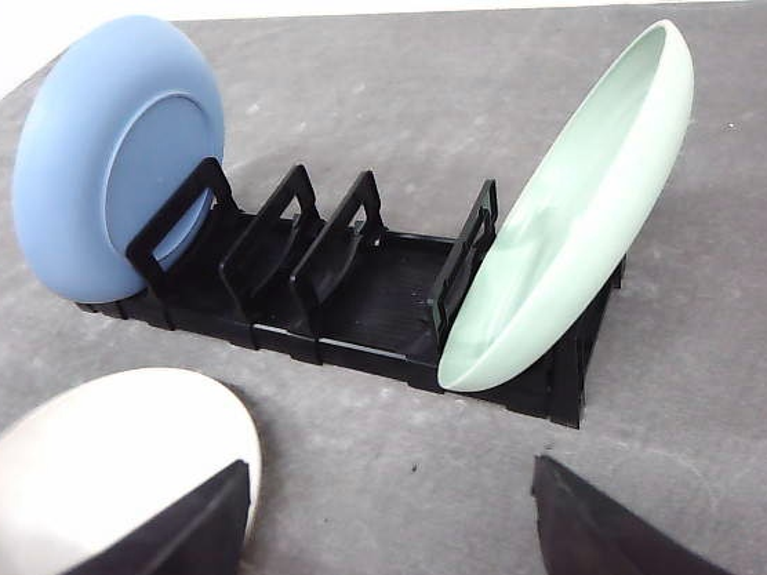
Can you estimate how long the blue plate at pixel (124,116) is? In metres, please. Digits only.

0.176

